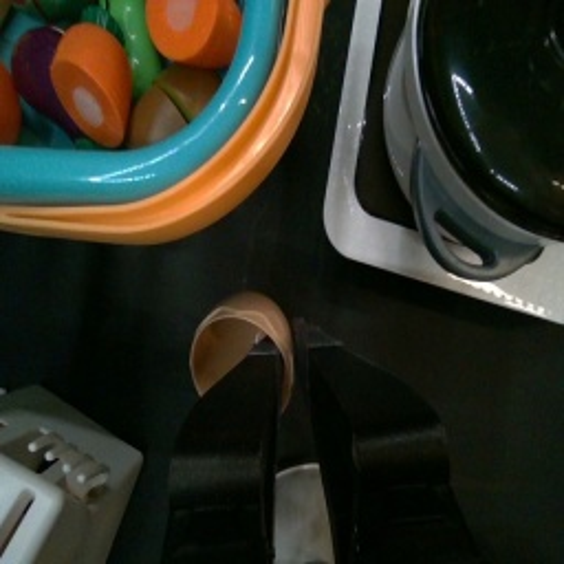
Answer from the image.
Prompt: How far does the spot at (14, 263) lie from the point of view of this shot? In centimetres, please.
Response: 22.9 cm

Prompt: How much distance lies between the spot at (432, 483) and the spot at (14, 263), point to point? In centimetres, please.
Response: 26.7 cm

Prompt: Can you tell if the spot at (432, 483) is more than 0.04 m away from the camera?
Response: Yes

